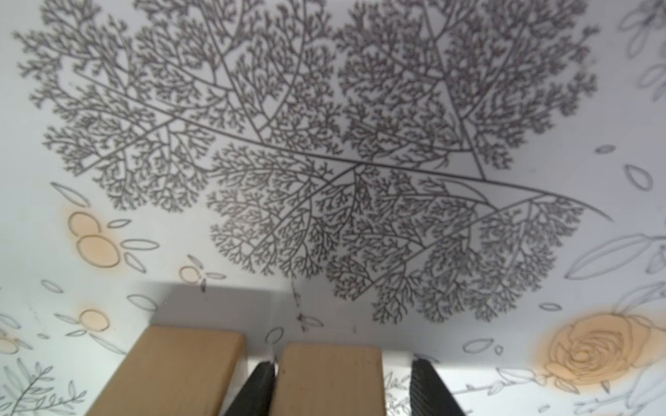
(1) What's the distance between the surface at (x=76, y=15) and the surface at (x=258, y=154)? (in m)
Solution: 0.044 meters.
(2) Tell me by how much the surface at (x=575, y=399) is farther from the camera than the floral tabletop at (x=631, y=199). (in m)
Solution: 0.029 meters.
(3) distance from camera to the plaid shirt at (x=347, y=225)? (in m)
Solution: This photo doesn't show any plaid shirt.
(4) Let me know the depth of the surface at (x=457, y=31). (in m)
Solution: 0.064 meters.
